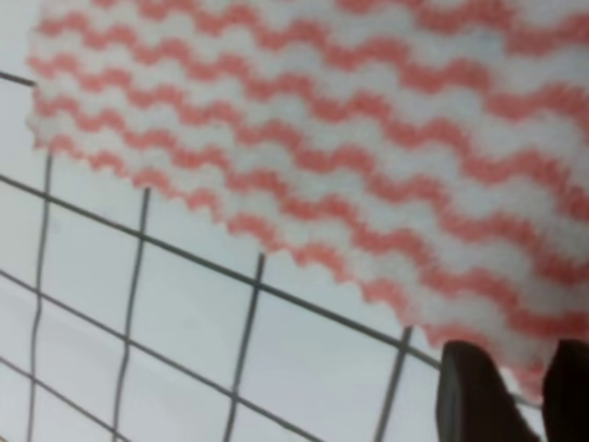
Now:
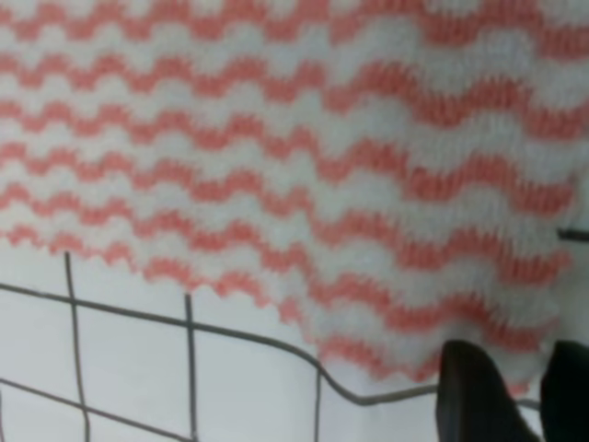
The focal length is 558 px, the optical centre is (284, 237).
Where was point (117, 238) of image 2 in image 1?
[206, 186]
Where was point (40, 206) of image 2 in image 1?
[133, 138]
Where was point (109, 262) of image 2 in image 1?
[192, 207]
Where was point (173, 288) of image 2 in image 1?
[253, 246]
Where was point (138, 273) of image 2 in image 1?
[221, 224]
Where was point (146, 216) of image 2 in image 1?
[243, 171]
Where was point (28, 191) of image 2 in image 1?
[124, 120]
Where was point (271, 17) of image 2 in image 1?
[430, 6]
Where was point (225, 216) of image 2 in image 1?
[324, 188]
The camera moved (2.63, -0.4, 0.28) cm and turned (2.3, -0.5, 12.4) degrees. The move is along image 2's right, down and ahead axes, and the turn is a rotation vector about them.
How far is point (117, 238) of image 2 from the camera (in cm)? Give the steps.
Match in image 1: (206, 186)
Lens distortion: small
Corrected for the turn = (206, 186) rotated by (-2.3, 0.5, -12.4) degrees = (204, 226)
Disparity in x = 204 - 117 = 87 px
Pixels from centre = 204 - 284 = -80 px
Depth = (focal length · move right - pixels from centre · move ahead) / disparity = (558 · 2.63 - (-80) · 0.28) / 87 = (1467.54 - (-22.4)) / 87 = 1489.94 / 87 = 17.1 cm
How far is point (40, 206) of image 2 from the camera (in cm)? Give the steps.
Match in image 1: (133, 138)
Lens distortion: small
Corrected for the turn = (133, 138) rotated by (-2.3, 0.5, -12.4) degrees = (124, 195)
Disparity in x = 124 - 40 = 84 px
Pixels from centre = 124 - 284 = -160 px
Depth = (focal length · move right - pixels from centre · move ahead) / disparity = (558 · 2.63 - (-160) · 0.28) / 84 = (1467.54 - (-44.8)) / 84 = 1512.34 / 84 = 18.0 cm
